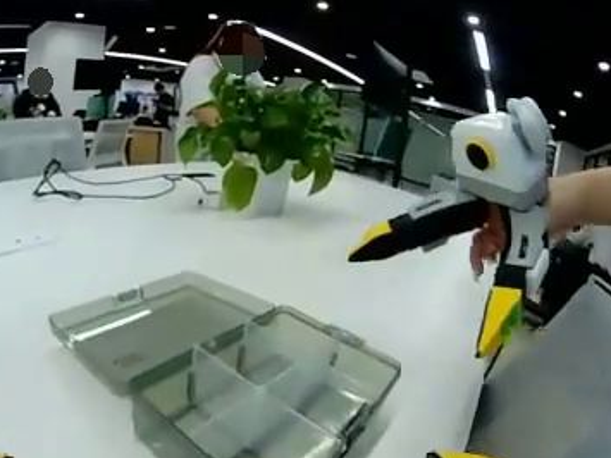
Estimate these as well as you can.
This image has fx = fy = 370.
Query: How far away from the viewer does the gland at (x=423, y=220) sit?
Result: no gland visible
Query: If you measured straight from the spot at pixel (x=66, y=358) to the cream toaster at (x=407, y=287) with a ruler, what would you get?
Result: no cream toaster in view
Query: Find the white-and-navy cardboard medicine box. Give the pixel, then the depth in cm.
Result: not in frame
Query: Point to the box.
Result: (x=234, y=379)
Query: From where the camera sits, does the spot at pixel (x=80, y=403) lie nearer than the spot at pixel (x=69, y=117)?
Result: yes
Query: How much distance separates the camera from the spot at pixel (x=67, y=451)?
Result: 15.0 cm
